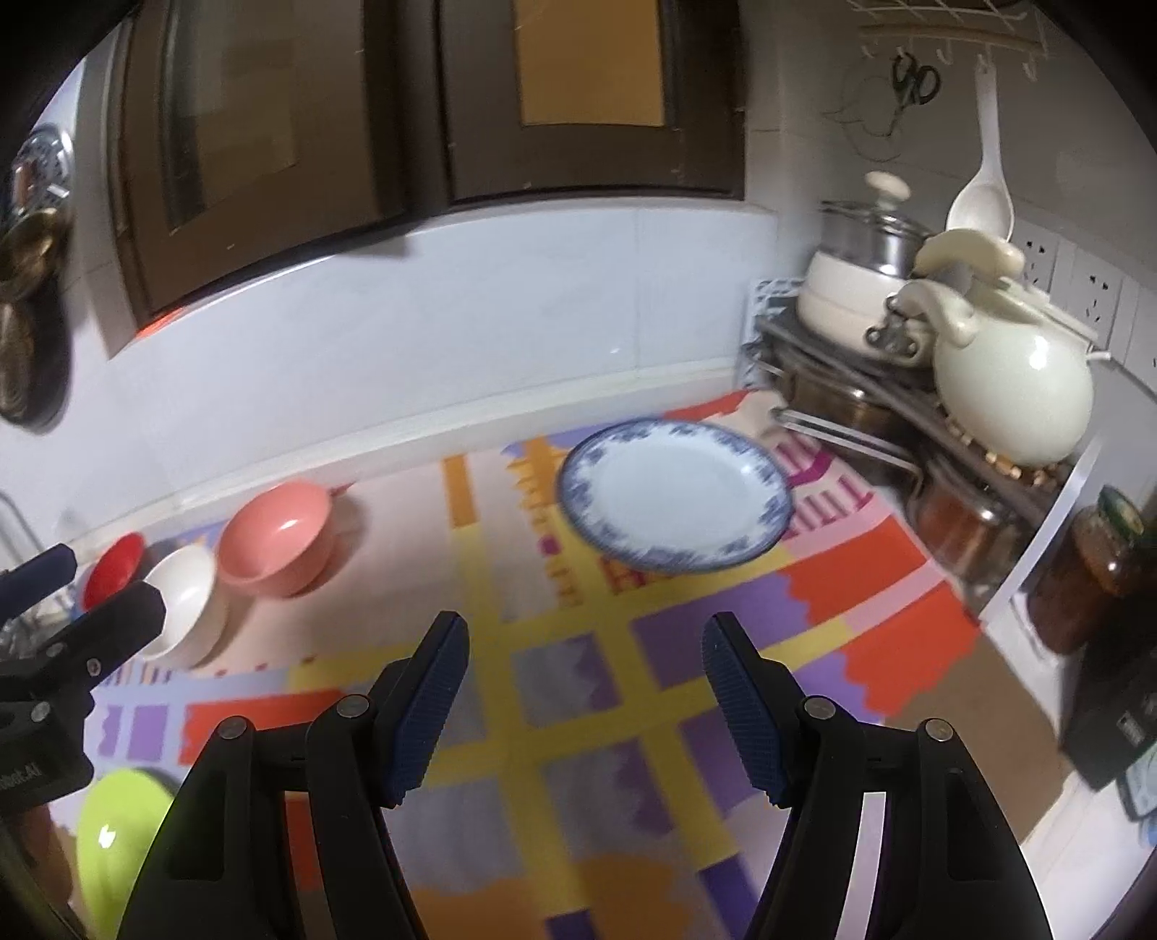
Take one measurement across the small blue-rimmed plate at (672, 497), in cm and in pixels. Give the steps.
Actual size ~ 21.6 cm
Opposite edges: (558, 496), (790, 496)
Size in pixels = 790 - 558 = 232 px
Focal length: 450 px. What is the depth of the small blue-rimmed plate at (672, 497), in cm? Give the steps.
Distance from the camera = focal length * actual size / size in pixels = 450 * 21.6 / 232 = 41.9 cm
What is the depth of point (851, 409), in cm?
36.6
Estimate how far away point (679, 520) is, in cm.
38.5
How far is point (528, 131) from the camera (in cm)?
33.8
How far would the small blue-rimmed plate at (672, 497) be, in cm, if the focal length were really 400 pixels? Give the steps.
Distance from the camera = focal length * actual size / size in pixels = 400 * 21.6 / 232 = 37.2 cm
